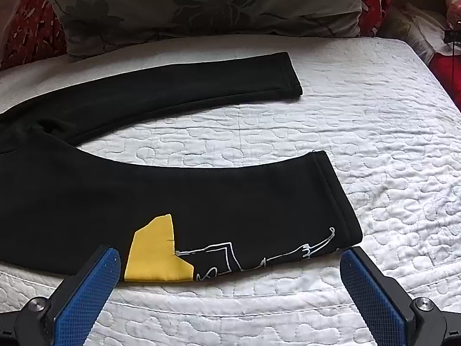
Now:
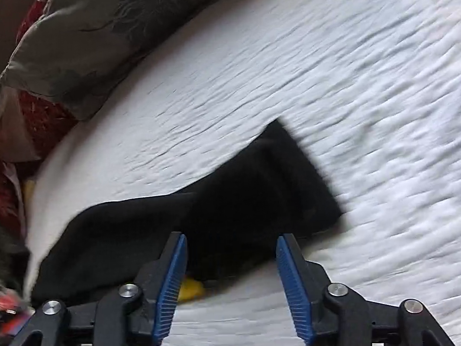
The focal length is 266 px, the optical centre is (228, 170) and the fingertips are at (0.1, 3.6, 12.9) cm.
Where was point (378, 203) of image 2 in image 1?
[380, 243]
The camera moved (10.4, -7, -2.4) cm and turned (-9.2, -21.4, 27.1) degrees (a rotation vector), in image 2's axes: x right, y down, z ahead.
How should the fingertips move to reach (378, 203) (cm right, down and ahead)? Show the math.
Same point in image 1: (380, 243)
Lens distortion: too large to triangulate
Depth ≈ 16.4 cm
Right of the camera ≈ 10.5 cm
Down from the camera ≈ 2.3 cm
Offset = (right, down, depth) − fingertips = (10.5, 2.3, 16.4) − (0.1, 3.6, 12.9) = (10.4, -1.3, 3.5) cm
Would closing now pinch that exact spot? no
